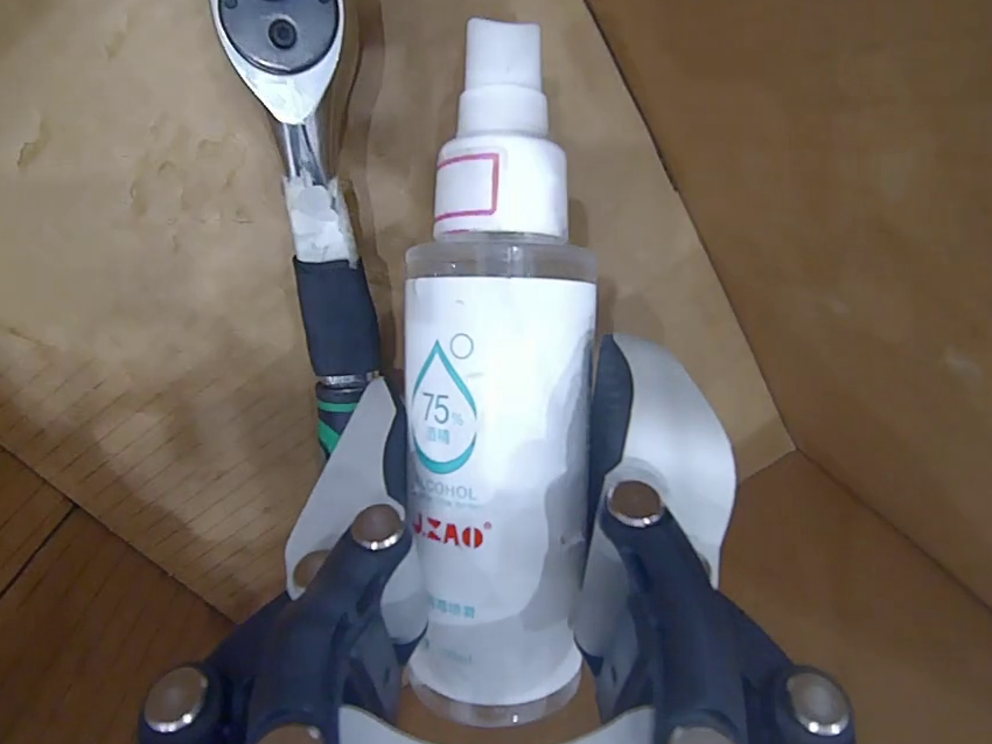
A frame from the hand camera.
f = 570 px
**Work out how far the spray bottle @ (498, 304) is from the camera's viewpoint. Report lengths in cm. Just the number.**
10.9

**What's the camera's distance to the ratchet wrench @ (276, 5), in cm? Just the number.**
12.0

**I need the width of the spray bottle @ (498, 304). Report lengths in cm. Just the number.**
3.7

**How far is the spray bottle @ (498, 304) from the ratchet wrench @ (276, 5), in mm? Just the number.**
83

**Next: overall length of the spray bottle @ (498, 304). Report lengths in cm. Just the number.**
14.2

